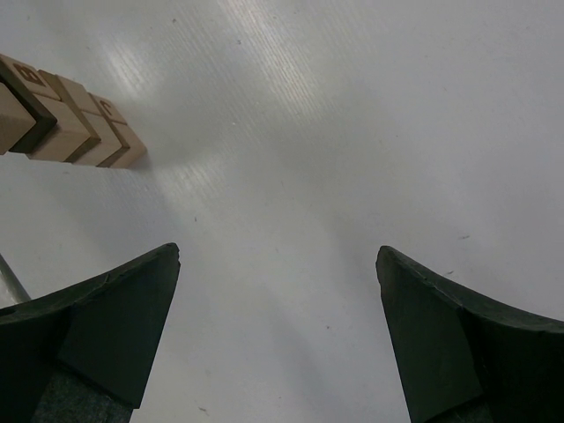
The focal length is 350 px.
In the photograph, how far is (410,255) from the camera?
32.1 cm

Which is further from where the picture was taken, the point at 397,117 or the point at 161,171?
the point at 161,171

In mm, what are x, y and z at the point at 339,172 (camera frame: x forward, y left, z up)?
(318, -46, 34)

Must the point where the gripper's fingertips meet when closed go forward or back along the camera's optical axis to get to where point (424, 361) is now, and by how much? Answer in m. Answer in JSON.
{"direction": "back", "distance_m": 0.053}

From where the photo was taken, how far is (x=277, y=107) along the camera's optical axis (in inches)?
12.47

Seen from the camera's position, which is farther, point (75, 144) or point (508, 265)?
point (508, 265)

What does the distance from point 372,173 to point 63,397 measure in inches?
11.06

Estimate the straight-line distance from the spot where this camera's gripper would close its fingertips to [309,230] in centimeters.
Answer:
17.8

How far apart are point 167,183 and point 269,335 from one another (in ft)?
0.58

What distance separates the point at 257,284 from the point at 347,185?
0.13m

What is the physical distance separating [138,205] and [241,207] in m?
0.10

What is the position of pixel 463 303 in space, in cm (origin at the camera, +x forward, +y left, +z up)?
(8.5, -4.3, -2.3)

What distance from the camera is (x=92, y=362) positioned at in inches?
3.41

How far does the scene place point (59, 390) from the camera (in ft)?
0.24

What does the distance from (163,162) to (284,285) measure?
0.538 feet

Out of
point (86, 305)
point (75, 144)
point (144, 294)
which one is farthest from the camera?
point (75, 144)

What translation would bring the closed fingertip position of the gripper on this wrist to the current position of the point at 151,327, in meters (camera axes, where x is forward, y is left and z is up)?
(-0.027, 0.043, -0.023)

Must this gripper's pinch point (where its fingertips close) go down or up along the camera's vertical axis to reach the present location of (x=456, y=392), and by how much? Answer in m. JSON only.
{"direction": "down", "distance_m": 0.023}

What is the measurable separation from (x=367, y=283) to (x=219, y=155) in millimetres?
183

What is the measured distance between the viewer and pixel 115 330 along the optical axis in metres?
0.10

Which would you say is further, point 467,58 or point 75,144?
point 467,58

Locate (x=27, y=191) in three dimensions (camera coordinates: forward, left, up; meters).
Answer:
(0.342, 0.261, 0.018)

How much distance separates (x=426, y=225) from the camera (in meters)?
0.32

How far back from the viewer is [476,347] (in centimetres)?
6.9

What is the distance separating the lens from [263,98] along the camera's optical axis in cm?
31.7

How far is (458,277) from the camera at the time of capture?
0.32m

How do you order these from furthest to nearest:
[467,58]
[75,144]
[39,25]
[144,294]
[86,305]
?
1. [39,25]
2. [467,58]
3. [75,144]
4. [144,294]
5. [86,305]
